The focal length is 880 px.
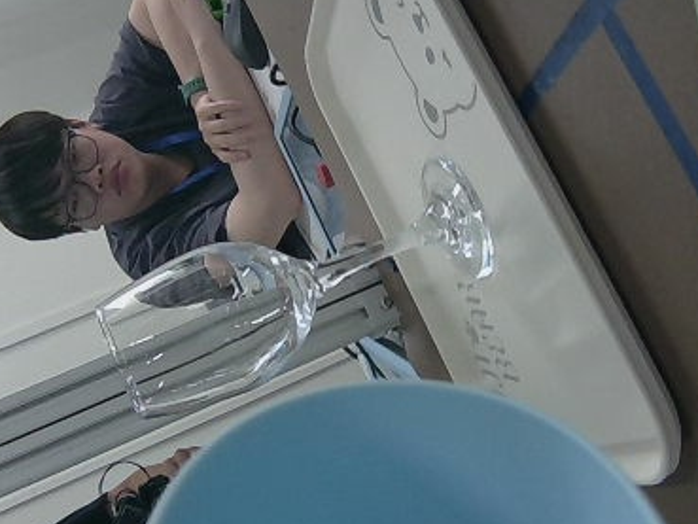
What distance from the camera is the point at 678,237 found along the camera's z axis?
312 mm

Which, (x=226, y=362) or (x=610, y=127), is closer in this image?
(x=610, y=127)

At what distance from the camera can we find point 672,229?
314 mm

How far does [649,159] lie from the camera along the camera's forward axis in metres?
0.309

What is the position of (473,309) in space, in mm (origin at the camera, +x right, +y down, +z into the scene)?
(73, 28, 518)

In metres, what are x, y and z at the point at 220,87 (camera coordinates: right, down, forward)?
(-0.182, -0.247, 1.246)

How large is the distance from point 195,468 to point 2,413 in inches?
18.76

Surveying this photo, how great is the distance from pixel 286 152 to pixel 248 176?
138 mm

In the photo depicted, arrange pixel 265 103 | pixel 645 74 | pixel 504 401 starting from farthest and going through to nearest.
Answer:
pixel 265 103
pixel 645 74
pixel 504 401

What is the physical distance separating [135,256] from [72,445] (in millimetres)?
836

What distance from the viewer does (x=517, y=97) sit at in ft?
1.235

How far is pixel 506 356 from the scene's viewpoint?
500 mm

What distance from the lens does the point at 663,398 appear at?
1.147 ft

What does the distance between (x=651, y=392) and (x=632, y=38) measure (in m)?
0.142

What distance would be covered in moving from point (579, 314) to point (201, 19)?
3.280ft

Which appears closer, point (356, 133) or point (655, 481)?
point (655, 481)

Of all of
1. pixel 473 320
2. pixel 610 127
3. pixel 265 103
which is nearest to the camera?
pixel 610 127

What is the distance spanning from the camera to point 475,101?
0.408 meters

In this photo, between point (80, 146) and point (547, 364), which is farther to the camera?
point (80, 146)

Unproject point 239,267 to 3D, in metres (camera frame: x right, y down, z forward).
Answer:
(-0.054, 0.003, 0.436)

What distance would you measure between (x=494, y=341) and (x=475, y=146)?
0.435 feet

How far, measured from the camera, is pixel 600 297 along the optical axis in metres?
0.359

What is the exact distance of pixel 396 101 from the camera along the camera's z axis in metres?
0.502
